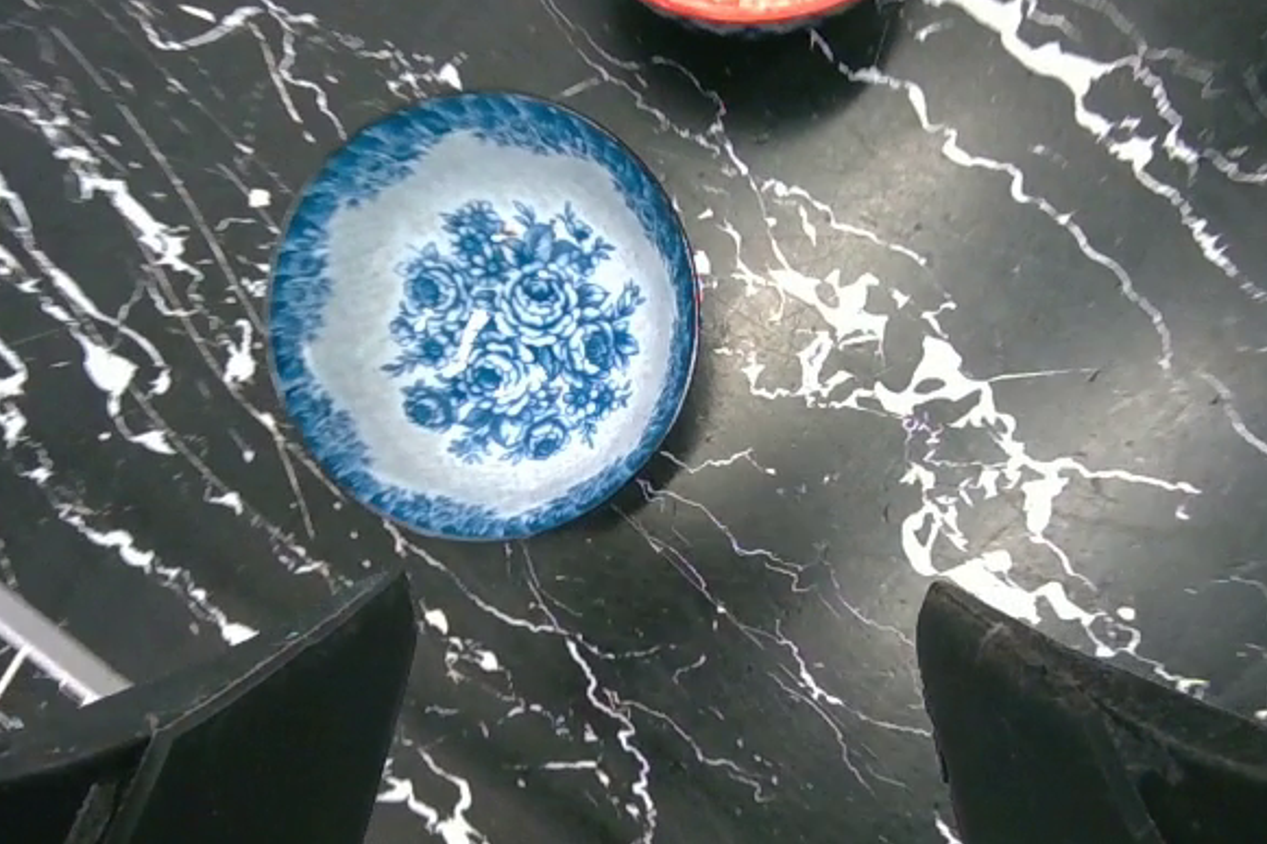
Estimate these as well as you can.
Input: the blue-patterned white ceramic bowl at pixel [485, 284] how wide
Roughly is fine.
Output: 11 centimetres
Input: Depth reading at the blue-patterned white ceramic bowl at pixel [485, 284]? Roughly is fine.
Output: Estimated at 27 centimetres.
